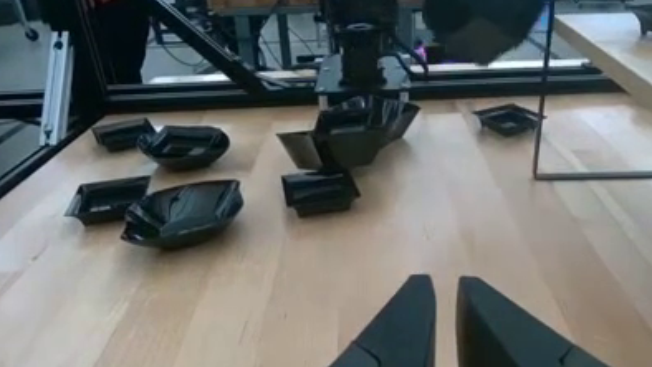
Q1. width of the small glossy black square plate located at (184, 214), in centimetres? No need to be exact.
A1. 9 centimetres or so.

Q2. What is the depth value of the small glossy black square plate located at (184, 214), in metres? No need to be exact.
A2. It's roughly 0.43 metres from the lens.

